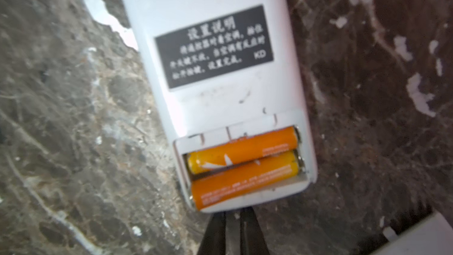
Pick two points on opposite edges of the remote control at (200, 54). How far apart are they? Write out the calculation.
Physical size ≈ 5.2 cm
Edge pixels: (143, 65), (292, 37)
Size in the image = sqrt((292 - 143)^2 + (65 - 37)^2) = 152 px
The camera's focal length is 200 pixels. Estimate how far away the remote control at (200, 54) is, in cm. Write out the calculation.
Depth = focal length * physical size / size in the image = 200 * 5.2 / 152 = 6.8 cm
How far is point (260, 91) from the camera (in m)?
0.071
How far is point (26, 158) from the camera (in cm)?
9.8
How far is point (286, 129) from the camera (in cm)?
7.6
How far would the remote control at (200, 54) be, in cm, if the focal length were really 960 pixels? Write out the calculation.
Depth = focal length * physical size / size in the image = 960 * 5.2 / 152 = 32.8 cm
